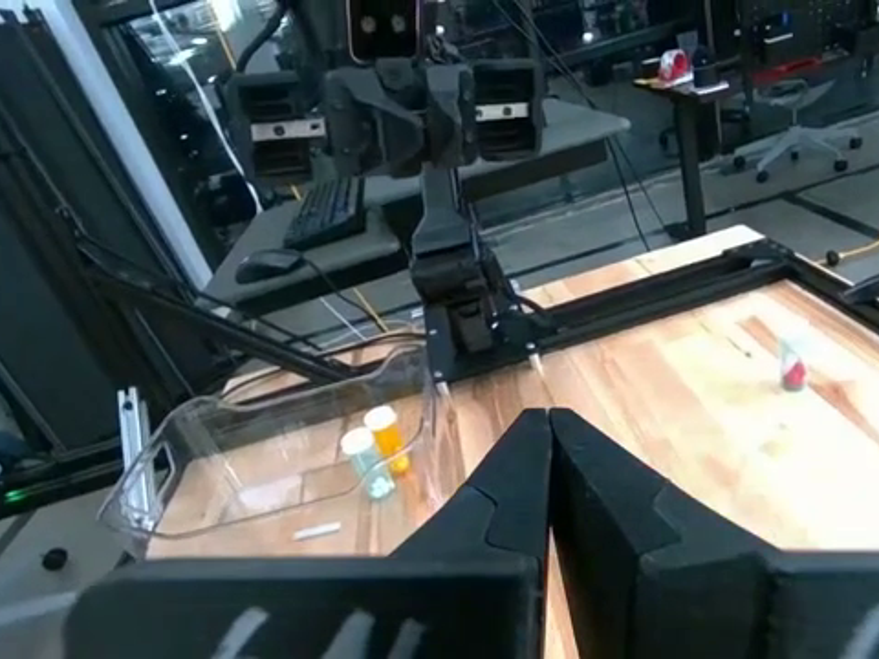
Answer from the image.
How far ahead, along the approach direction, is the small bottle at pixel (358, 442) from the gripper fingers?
Approx. 35.4 cm
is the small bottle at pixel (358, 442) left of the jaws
Yes
